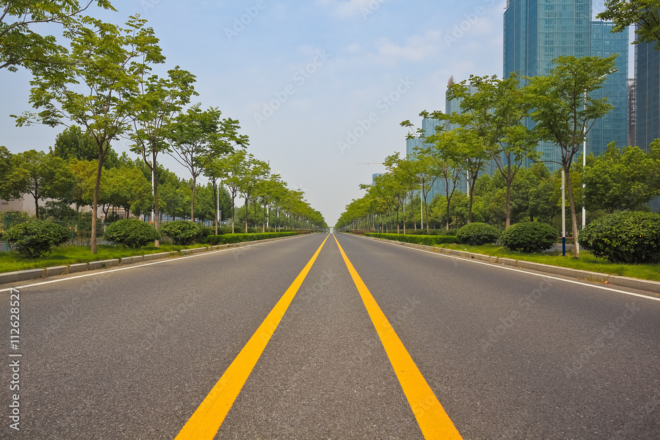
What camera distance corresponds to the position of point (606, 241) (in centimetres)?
973

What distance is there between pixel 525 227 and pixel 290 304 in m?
12.3

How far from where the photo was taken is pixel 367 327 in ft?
13.2

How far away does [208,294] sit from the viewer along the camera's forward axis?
19.9 ft

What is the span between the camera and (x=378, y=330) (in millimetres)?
3904

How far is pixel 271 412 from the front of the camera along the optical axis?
2145 millimetres

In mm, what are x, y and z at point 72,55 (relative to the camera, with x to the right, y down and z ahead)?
(-8527, -5437, 11688)

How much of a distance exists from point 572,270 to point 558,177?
160 ft

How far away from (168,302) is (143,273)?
13.6ft

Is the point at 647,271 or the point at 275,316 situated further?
the point at 647,271

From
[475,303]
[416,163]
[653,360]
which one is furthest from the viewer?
[416,163]

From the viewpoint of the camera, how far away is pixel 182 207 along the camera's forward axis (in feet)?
228

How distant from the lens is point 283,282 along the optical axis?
24.5ft

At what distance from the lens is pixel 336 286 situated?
7.05m

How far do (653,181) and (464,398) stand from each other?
4147 cm

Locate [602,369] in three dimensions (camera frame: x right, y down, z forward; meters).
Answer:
(2.22, 1.22, 2.88)

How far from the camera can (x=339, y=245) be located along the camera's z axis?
2833 centimetres

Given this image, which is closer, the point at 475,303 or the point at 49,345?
the point at 49,345

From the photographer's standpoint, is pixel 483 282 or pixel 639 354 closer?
pixel 639 354

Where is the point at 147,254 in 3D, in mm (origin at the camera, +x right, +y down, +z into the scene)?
(-6639, 1249, 12852)

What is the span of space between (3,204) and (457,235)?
6080 cm

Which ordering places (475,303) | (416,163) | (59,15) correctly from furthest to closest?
(416,163), (59,15), (475,303)

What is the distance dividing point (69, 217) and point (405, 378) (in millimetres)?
42622
